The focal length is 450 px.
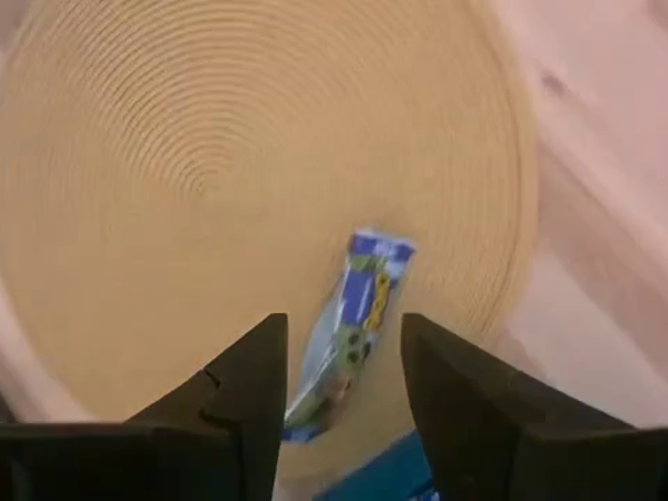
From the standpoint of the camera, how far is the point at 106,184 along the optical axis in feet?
0.98

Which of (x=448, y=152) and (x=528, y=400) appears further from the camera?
(x=448, y=152)

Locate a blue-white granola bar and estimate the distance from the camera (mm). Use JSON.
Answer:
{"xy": [359, 309], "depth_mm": 242}

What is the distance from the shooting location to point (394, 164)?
257mm

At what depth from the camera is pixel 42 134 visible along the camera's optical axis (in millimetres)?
308

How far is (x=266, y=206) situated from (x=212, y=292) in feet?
0.22

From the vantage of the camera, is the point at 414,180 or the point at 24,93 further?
the point at 24,93

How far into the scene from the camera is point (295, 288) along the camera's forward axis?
270mm

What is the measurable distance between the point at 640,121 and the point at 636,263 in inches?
2.85

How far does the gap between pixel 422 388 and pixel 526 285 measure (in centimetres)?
18.2

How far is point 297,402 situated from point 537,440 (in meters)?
0.21

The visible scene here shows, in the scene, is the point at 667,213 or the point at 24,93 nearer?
the point at 667,213

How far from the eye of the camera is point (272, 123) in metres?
0.26

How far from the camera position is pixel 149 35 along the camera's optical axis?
0.28 m

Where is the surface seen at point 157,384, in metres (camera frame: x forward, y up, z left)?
(0.307, -0.094, 0.123)

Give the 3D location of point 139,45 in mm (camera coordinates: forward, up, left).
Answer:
(285, 133, 126)

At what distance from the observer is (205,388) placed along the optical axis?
0.219 ft

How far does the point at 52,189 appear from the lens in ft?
1.02
